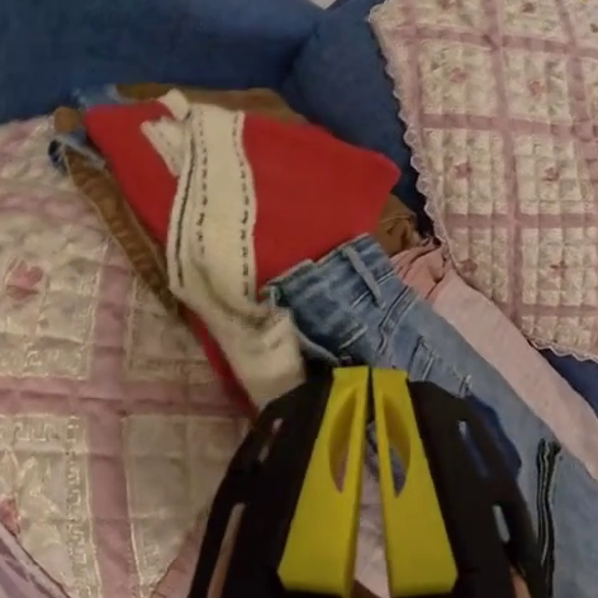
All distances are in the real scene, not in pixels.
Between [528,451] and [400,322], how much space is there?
278 mm

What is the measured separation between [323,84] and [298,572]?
2.510 feet

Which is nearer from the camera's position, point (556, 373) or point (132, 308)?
point (132, 308)

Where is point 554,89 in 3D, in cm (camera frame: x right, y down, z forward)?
(45.1, -43.4, 51.7)

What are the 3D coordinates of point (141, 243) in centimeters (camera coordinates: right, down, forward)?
(-15.1, -5.6, 33.3)

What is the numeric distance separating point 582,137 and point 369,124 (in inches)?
15.97

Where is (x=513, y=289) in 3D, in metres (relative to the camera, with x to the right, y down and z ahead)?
(0.404, -0.032, 0.603)

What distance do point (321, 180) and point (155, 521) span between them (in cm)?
40.4

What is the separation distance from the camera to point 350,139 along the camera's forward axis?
65.4 cm

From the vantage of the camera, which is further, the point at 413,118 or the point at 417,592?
the point at 413,118

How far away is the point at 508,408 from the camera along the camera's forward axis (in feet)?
1.448

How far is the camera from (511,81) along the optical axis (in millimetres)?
540

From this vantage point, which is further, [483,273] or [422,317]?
[483,273]

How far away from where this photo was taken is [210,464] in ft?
0.810

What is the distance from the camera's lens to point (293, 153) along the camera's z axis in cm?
44.7

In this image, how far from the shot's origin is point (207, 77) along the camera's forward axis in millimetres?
568

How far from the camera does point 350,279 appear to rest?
1.288ft

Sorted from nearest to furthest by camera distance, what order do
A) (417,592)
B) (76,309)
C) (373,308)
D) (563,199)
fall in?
(417,592), (76,309), (373,308), (563,199)

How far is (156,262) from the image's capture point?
13.00 inches

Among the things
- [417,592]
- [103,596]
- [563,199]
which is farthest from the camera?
[563,199]

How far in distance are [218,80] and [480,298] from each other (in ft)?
2.029

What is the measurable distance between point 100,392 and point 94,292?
0.298 feet

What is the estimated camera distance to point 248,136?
430 mm
